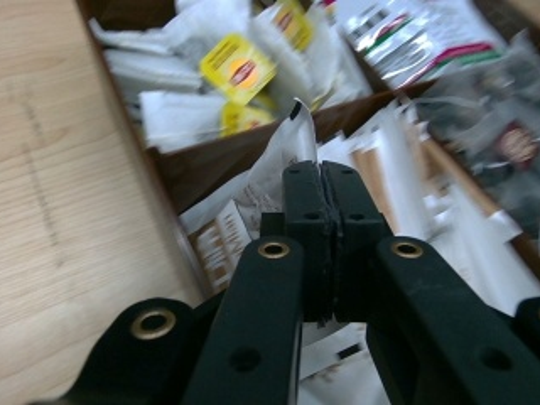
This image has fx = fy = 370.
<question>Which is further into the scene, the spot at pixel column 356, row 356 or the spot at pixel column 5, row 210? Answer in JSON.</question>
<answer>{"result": "spot at pixel column 5, row 210"}</answer>
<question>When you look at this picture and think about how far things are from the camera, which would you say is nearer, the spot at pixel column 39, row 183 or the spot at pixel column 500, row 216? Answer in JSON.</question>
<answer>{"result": "spot at pixel column 500, row 216"}</answer>
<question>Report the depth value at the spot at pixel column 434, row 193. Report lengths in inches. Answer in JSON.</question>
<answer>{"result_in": 5.8}</answer>
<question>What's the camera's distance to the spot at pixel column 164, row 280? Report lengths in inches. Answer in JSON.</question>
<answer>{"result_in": 6.7}</answer>
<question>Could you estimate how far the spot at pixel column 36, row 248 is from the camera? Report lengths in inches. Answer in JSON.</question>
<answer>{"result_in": 6.7}</answer>
